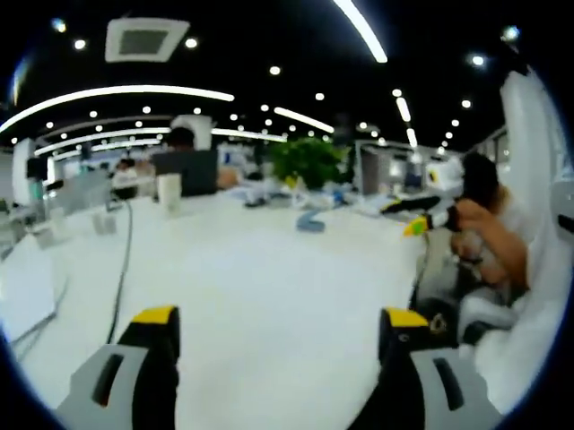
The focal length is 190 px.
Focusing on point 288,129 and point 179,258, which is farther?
point 288,129

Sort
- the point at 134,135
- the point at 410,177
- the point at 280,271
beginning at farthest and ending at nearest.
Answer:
the point at 410,177
the point at 134,135
the point at 280,271

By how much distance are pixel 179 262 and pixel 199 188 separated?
0.660 meters

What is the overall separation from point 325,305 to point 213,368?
0.146 metres

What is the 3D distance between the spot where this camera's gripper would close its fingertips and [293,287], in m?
0.130

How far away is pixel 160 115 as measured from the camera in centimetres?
407.0

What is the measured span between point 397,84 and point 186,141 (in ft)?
12.760

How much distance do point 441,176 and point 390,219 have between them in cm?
35.1

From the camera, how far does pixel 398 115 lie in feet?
12.786

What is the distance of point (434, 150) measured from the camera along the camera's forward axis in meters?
4.265

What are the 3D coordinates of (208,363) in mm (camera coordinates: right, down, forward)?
(-67, 124, 124)

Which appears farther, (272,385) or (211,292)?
(211,292)

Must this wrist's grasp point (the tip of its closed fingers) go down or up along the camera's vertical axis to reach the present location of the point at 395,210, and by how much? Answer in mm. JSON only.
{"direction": "up", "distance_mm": 76}

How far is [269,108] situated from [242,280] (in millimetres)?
5823

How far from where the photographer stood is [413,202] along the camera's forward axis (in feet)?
1.118

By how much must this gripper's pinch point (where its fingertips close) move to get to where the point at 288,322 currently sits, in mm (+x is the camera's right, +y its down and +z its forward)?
(6, 57, 61)

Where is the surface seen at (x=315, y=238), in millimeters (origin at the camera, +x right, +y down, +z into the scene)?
(67, 38, 420)

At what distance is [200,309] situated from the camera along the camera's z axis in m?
0.190

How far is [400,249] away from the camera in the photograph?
14.36 inches

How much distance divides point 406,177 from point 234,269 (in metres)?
6.488

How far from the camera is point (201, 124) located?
505.5cm

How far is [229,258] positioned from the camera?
31.6 centimetres

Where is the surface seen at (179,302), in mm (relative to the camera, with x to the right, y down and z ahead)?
(-130, 100, 195)

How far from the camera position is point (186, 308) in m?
0.187

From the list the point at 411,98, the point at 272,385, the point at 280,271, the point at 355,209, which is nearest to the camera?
the point at 272,385

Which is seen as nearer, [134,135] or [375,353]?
[375,353]

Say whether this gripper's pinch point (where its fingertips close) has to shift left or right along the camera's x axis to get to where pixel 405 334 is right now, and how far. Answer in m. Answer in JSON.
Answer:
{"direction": "right", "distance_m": 0.062}
